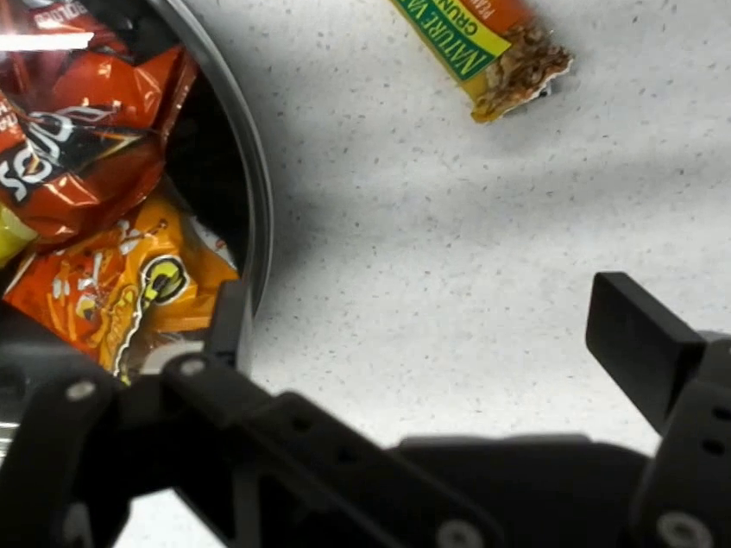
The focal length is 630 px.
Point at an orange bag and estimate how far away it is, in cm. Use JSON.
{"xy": [90, 289], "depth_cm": 28.6}
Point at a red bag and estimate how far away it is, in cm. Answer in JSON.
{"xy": [107, 178], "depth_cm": 26.5}
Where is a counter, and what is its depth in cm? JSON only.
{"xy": [400, 211], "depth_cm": 33.1}
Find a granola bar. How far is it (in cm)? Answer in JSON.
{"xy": [452, 12], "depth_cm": 26.0}
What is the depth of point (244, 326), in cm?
13.7
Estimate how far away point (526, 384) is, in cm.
37.9
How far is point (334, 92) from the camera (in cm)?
30.3
